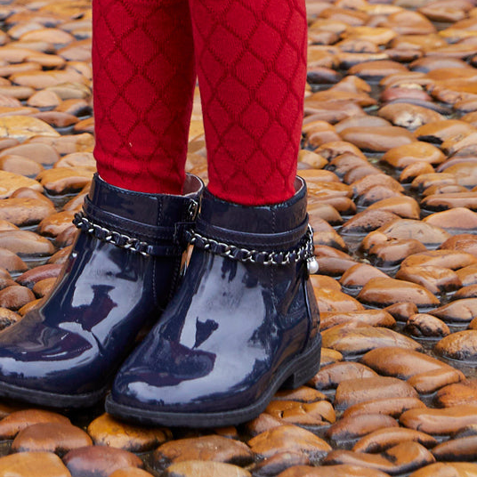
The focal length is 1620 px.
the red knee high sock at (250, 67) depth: 114 centimeters.
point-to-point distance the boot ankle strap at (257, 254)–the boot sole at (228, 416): 12 centimeters.
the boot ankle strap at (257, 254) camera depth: 117 centimeters.
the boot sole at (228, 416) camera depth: 115 centimeters.
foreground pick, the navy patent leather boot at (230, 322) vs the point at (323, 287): The navy patent leather boot at (230, 322).
